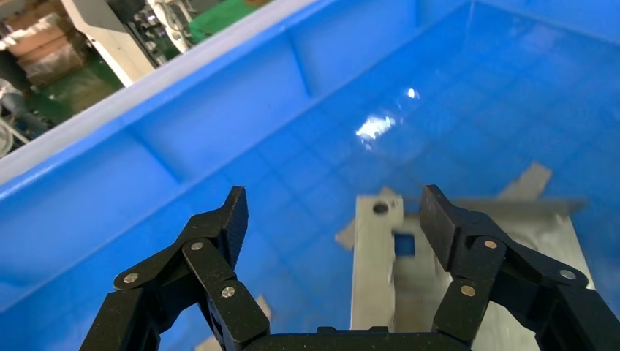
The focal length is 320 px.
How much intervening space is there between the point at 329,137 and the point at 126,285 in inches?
8.92

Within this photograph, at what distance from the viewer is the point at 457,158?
0.257m

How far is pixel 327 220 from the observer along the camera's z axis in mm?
249

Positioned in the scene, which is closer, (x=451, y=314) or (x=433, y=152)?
(x=451, y=314)

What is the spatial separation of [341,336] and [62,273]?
0.994 ft

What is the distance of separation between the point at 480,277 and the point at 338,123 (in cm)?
23.0

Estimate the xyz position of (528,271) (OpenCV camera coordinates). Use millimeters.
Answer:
(70, 30, 101)

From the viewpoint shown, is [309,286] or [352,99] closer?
[309,286]

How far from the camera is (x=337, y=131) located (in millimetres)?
300

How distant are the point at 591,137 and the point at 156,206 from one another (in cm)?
36.3

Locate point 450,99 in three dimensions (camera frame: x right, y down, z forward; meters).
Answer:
(0.129, -0.074, 0.293)

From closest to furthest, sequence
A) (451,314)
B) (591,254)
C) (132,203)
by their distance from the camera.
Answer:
1. (451,314)
2. (591,254)
3. (132,203)

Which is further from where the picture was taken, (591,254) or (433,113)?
(433,113)

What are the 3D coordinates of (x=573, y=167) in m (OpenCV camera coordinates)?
(0.193, -0.009, 0.231)

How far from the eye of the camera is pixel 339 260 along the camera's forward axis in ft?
0.748

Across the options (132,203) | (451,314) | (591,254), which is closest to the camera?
(451,314)

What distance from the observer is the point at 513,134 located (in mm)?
258

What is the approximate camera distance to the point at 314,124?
1.022 ft

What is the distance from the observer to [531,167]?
0.783 feet

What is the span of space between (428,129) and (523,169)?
0.257 feet

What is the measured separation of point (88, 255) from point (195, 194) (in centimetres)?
10.5

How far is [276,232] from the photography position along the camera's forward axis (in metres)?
0.252

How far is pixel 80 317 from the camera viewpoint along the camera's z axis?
246 millimetres
